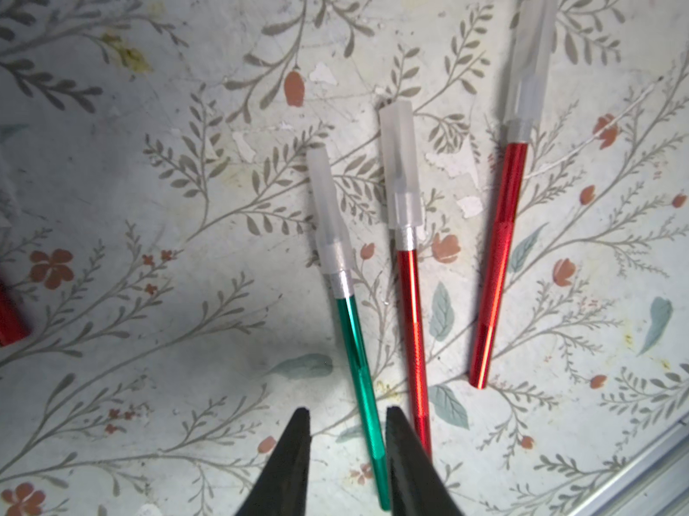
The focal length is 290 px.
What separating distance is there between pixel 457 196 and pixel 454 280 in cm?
3.2

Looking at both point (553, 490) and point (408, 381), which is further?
point (553, 490)

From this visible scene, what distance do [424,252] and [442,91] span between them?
0.058m

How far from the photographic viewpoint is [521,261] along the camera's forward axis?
12.4 centimetres

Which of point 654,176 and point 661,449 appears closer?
point 654,176

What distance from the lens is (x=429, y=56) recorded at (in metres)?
0.106

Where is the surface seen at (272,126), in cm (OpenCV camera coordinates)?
(-2.5, -4.4, 10.2)

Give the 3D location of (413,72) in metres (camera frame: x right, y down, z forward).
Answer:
(0.025, -0.064, 0.106)

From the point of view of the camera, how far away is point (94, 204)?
9.8 cm

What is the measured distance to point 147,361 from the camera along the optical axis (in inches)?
4.30

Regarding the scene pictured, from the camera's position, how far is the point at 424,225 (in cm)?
11.6

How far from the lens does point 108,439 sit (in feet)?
0.366

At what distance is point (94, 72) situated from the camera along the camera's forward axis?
92 millimetres

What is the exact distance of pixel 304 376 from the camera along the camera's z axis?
0.389ft

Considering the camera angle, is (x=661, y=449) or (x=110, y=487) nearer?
(x=110, y=487)

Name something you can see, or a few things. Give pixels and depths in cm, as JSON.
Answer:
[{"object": "green knife", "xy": [355, 348], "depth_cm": 11.3}]

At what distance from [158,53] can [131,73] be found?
0.035 feet

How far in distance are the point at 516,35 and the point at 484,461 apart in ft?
0.563
